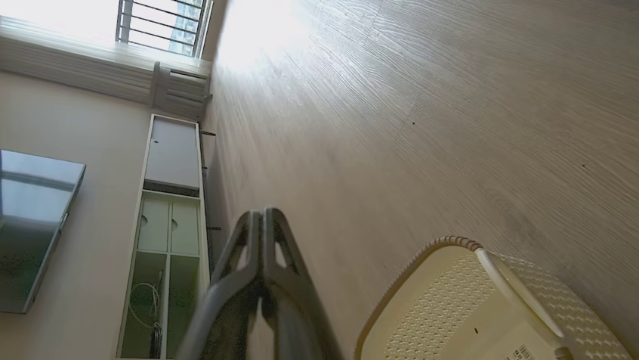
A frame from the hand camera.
Q: How far is the point at <61, 48> from where the picture was taken? Measure in cm. Number only.
A: 326
Q: How far is the point at <313, 13> from where the picture was taken? Measure in cm. Number only.
A: 137
Q: How far is the point at <605, 135> from where the picture was taken? Measure in cm. Number only.
A: 48
